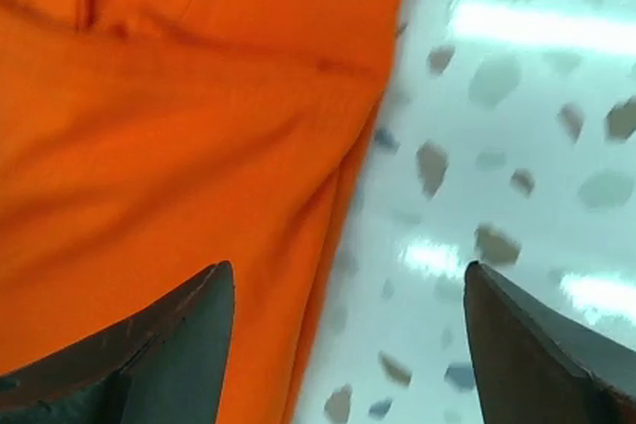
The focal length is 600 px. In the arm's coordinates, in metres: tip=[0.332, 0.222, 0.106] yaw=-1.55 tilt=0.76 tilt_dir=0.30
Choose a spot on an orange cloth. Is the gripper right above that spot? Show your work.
Orange cloth: pixel (153, 17)
Spot straight below the gripper: (410, 217)
Gap right in the image ≈ -0.102 m
Gap up in the image ≈ 0.080 m
Image right, in the arm's axes = (cos(yaw), sin(yaw)) = (cos(-1.55), sin(-1.55)) = (0.021, -1.000)
Image up, in the arm's axes = (-sin(yaw), cos(yaw)) = (1.000, 0.021)
Move = gap right · image right + gap up · image up = -0.102 · (0.021, -1.000) + 0.080 · (1.000, 0.021) = (0.078, 0.104) m
New position = tip + move = (0.332, 0.222) + (0.078, 0.104) = (0.410, 0.326) m
Distance to move = √(0.078² + 0.104²) = 0.130 m
Lined up (within 0.02 m)? 0.130 ≥ 0.02, so no
